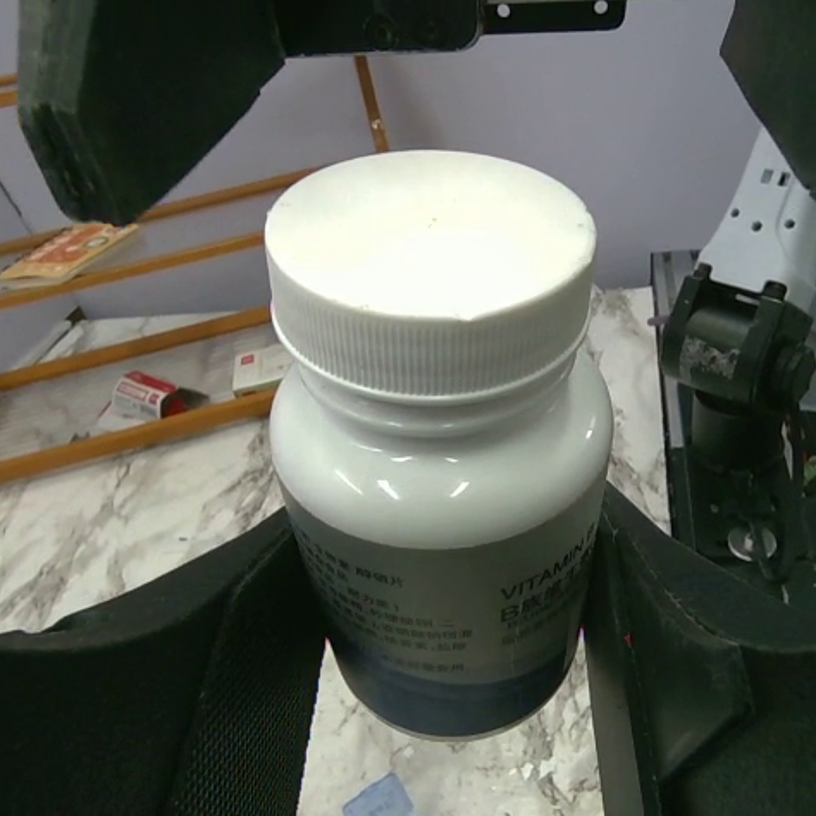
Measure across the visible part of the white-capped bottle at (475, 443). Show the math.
Actual size: about 4.6 cm
Edge pixels: (273, 449), (610, 440)
Apparent size = sqrt((610 - 273)^2 + (449 - 440)^2) = 337 px
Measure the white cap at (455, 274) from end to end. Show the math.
Actual size: about 3.4 cm
Edge pixels: (271, 274), (591, 274)
Apparent size = 591 - 271 = 320 px
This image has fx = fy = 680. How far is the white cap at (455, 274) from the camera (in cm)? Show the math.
Distance = focal length * actual size / apparent size = 680 * 3.4 / 320 = 7.2 cm
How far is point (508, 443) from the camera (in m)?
0.083
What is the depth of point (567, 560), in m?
0.098
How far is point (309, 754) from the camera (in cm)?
38.2
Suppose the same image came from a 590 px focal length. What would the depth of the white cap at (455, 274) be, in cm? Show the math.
Distance = focal length * actual size / apparent size = 590 * 3.4 / 320 = 6.3 cm
